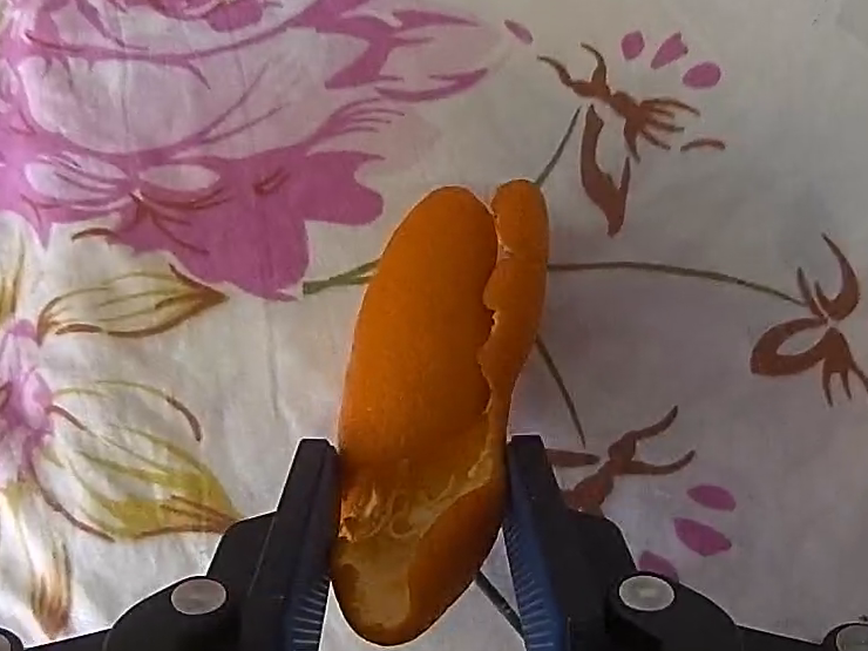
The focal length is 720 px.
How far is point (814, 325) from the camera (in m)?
0.143
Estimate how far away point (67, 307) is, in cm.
16.4
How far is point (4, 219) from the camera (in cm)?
17.7
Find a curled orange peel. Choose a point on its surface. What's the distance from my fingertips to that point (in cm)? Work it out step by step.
Where the fingertips would meet: at (428, 475), depth ≈ 12.9 cm
Curled orange peel: at (442, 344), depth ≈ 12.0 cm
Ahead = object depth − fingertip depth = 12.0 − 12.9 = -0.9 cm
Right of the fingertips ≈ 0.2 cm
Down from the fingertips ≈ -2.5 cm
Total distance = √(ahead² + right² + down²) = √((-0.9)² + 0.2² + (-2.5)²) = 2.7 cm
